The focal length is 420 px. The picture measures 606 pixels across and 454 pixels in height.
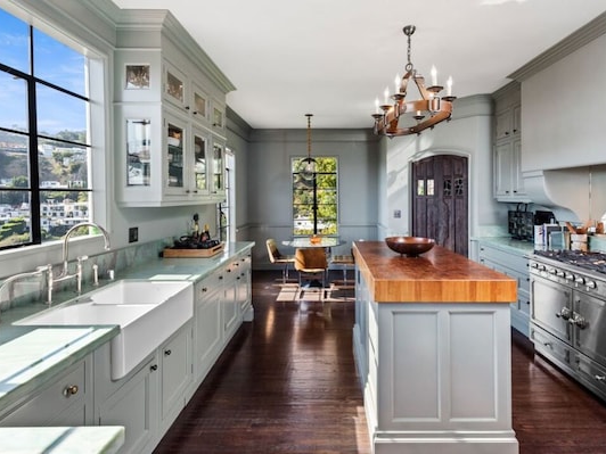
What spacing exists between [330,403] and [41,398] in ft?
6.54

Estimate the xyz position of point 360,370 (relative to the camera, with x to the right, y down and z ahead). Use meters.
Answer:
(0.47, 1.18, 3.42)

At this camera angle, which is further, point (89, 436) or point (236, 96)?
point (236, 96)

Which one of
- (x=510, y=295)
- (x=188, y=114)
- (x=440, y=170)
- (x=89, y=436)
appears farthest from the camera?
(x=440, y=170)

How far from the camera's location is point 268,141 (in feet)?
28.1

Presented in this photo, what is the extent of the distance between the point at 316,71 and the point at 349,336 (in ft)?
9.45

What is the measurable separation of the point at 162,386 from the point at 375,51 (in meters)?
3.30

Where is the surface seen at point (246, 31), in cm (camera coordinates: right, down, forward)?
(-46, -162, 349)

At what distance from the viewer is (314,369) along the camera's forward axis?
360 centimetres

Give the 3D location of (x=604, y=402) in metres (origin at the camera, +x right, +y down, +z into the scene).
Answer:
(2.11, 1.23, 2.83)

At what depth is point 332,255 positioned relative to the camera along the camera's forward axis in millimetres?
8324

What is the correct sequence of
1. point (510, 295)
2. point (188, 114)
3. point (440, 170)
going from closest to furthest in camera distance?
point (510, 295)
point (188, 114)
point (440, 170)

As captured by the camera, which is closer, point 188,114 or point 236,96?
point 188,114

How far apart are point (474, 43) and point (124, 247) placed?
3.43m

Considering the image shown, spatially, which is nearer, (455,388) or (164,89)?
(455,388)

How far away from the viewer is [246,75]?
4.75 m

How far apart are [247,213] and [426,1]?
606 cm

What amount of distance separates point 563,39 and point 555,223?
1866 millimetres

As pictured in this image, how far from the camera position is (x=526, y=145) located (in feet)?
14.4

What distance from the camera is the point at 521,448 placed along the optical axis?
236 centimetres

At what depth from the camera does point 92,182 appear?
3053 millimetres

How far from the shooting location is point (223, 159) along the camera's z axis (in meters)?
5.10

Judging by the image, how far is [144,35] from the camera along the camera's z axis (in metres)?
3.22
